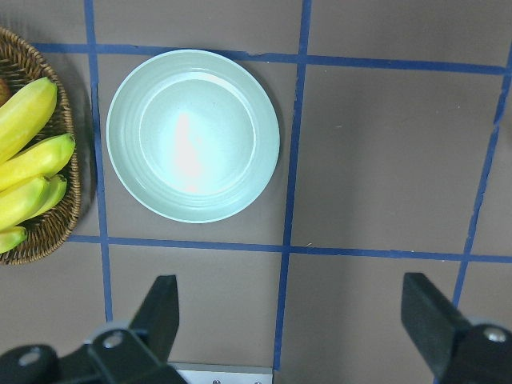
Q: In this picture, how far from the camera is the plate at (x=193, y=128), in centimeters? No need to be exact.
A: 44
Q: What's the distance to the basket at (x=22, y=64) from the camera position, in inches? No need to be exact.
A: 16
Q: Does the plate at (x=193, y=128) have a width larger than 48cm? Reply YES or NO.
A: NO.
